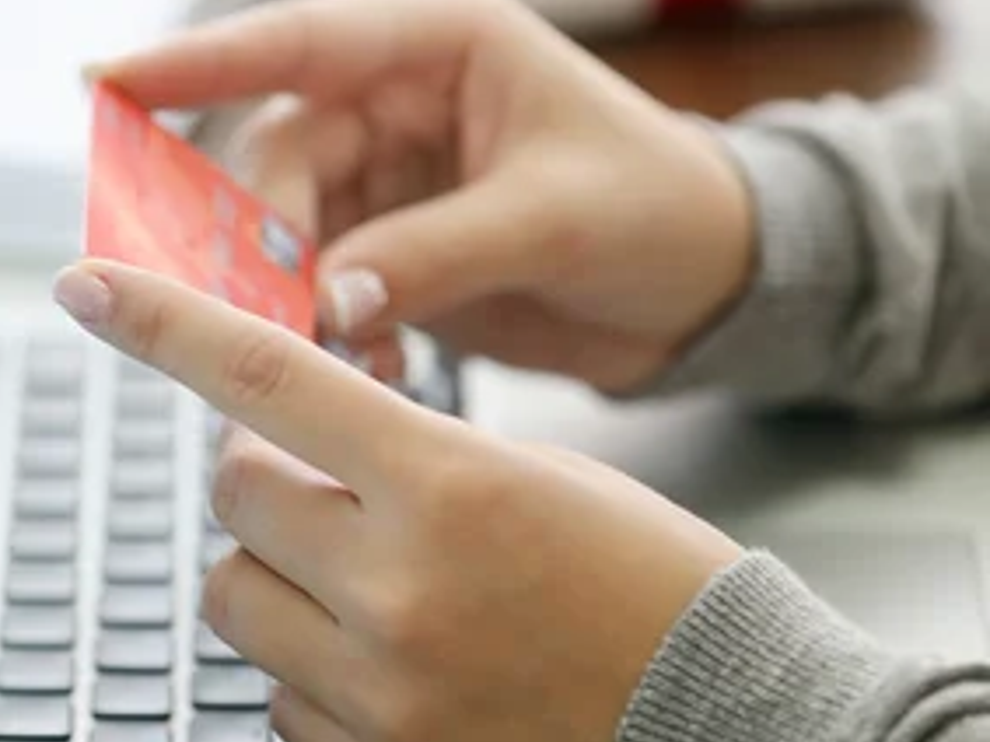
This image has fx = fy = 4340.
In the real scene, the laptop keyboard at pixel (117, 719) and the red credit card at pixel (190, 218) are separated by 101 millimetres, point to point.
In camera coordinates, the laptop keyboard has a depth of 865 millimetres.
